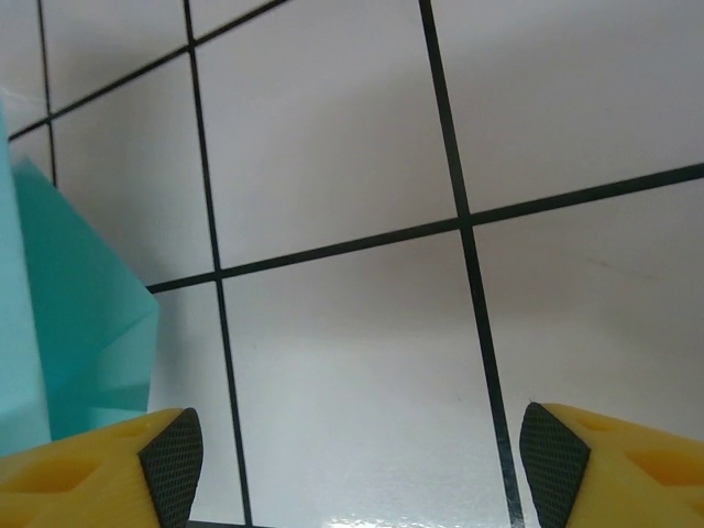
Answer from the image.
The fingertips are 52 mm off the floor.
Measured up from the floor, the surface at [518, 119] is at 0 mm.
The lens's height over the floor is 138 mm.
